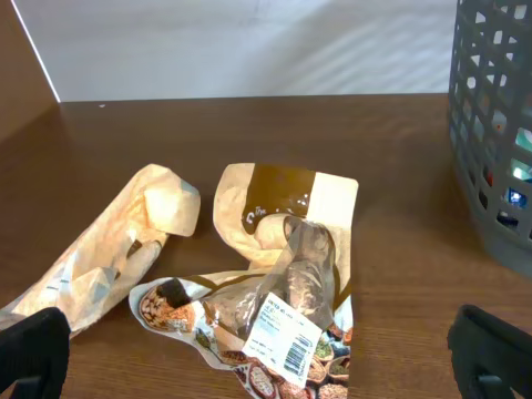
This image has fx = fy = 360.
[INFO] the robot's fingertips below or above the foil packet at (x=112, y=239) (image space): below
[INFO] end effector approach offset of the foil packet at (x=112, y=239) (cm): 19.3
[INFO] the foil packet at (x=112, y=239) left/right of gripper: left
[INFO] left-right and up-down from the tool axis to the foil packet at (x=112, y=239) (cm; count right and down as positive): -13.9, 9.6
